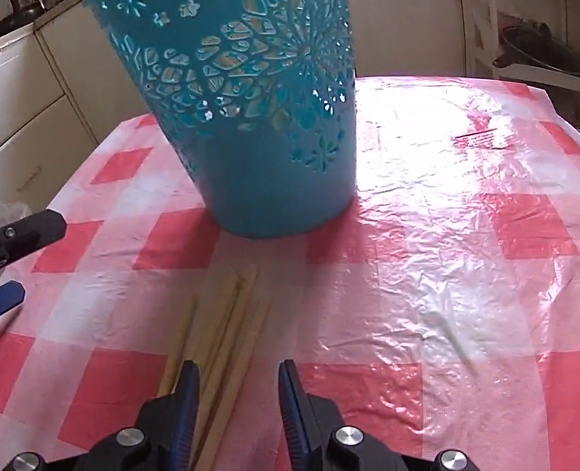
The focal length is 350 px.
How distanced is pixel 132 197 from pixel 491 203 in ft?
0.884

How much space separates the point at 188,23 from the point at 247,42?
2.4 centimetres

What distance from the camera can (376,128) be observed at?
28.1cm

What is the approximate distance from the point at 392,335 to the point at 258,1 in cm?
14.7

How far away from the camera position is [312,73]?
0.142m

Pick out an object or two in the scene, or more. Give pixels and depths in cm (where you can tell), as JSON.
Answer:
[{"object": "teal cut-out holder", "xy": [255, 95], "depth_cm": 13.9}, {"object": "red-and-white checked tablecloth", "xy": [464, 258], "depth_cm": 16.7}, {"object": "white rack", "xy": [537, 21]}]

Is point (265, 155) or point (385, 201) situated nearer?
point (265, 155)

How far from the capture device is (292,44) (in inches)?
5.08

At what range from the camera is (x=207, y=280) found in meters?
0.186

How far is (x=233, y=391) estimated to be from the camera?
0.134m

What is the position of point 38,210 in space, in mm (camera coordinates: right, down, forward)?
(-932, -129, 1056)

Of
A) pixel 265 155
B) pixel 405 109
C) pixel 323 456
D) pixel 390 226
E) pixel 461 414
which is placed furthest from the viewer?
pixel 405 109

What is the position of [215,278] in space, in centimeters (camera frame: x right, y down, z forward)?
(-4.1, 2.4, 18.6)

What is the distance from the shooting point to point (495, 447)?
0.096 metres

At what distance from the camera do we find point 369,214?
20.5 cm

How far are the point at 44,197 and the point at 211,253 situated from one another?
4.141 feet

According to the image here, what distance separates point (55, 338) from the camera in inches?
6.67

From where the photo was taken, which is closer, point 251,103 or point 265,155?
point 251,103
